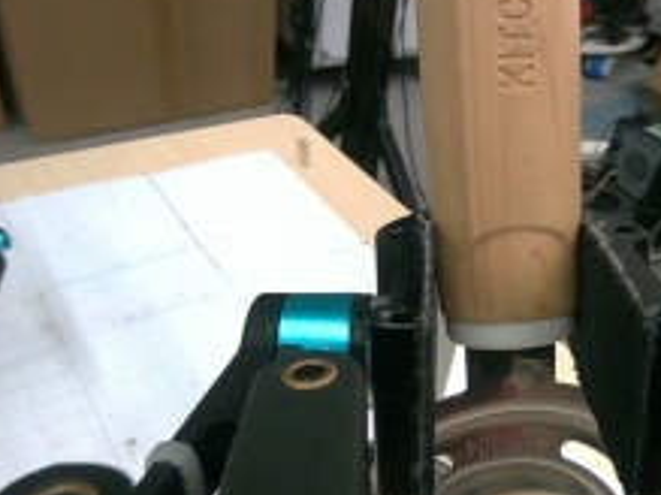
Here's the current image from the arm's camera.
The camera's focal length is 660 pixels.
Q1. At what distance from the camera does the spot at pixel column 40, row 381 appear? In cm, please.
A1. ~46.9 cm

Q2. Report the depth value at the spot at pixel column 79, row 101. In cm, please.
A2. ~189.4 cm

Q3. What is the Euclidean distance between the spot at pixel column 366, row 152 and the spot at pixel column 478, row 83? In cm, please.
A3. ~148.0 cm

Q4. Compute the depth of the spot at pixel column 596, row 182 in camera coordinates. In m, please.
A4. ~1.701 m

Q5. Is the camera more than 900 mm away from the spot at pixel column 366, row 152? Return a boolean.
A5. true

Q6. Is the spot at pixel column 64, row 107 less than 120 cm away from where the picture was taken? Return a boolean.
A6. false

